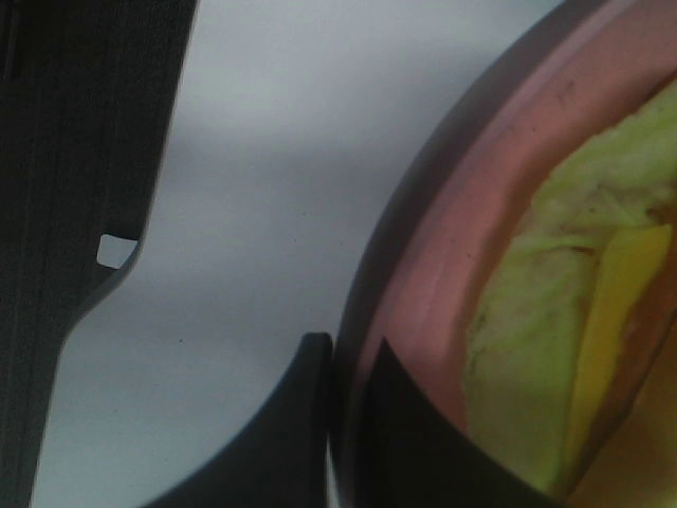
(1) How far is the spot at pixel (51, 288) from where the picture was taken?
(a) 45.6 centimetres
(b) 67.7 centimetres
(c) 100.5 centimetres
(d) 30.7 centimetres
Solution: (c)
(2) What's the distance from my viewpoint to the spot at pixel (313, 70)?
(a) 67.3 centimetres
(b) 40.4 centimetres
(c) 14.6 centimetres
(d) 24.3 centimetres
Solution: (d)
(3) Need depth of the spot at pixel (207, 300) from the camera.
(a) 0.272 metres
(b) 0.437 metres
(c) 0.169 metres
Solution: (a)
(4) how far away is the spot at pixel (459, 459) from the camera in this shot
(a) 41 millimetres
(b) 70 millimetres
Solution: (b)
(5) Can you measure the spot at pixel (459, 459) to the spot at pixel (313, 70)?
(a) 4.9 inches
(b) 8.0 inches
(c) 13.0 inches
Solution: (b)
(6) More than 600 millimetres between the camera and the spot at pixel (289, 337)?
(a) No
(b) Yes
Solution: (a)
